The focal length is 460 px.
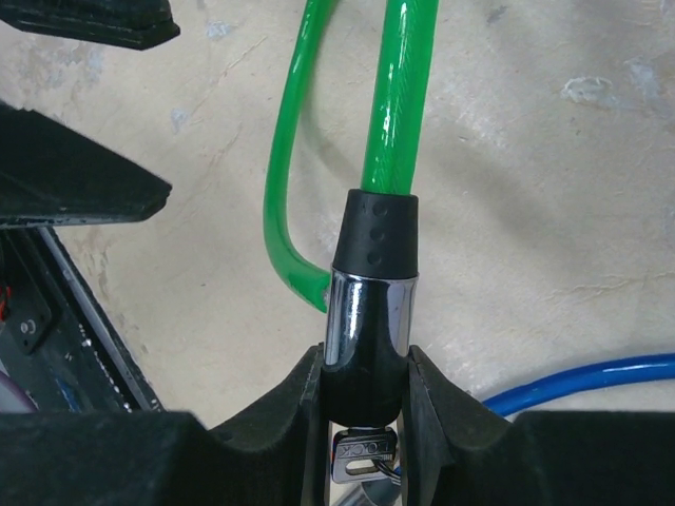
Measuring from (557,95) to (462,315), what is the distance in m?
0.12

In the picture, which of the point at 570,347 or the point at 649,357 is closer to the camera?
the point at 649,357

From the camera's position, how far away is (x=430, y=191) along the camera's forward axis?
254mm

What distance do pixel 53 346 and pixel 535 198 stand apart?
1.468ft

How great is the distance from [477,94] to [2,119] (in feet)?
0.66

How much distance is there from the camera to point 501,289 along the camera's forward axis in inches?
9.37

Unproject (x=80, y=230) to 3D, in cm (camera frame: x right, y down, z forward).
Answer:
(-22.7, -2.0, 42.4)

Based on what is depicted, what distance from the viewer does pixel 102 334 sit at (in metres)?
0.42

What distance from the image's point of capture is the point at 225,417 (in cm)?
35.0

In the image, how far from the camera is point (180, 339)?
0.37 m

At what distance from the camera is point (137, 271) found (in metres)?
0.39

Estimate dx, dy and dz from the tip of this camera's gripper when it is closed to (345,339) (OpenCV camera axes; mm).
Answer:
(-8, -7, -38)

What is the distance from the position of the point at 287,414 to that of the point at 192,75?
0.31m

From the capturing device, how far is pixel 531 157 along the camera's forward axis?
0.23 m

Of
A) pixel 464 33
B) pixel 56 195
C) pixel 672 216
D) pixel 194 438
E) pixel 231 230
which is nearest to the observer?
pixel 194 438

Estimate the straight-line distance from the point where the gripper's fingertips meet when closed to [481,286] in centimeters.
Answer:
11.8

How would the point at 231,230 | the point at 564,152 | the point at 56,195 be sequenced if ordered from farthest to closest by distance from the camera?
the point at 231,230
the point at 564,152
the point at 56,195

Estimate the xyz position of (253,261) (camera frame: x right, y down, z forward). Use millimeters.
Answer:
(-57, 6, 324)

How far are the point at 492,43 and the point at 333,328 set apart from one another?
192 mm

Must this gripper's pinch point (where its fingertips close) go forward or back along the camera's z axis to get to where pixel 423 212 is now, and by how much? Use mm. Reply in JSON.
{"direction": "forward", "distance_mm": 110}

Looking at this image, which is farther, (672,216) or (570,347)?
(570,347)

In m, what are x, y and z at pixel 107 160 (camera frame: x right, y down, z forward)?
(-0.070, -0.028, 0.145)

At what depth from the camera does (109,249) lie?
1.328 ft

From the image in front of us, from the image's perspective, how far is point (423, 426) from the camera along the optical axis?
8.5 cm

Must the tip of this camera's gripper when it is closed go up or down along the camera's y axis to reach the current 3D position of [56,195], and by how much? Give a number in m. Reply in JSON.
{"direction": "up", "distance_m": 0.044}

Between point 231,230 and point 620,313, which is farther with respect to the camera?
point 231,230

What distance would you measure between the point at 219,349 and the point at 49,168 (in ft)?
0.76
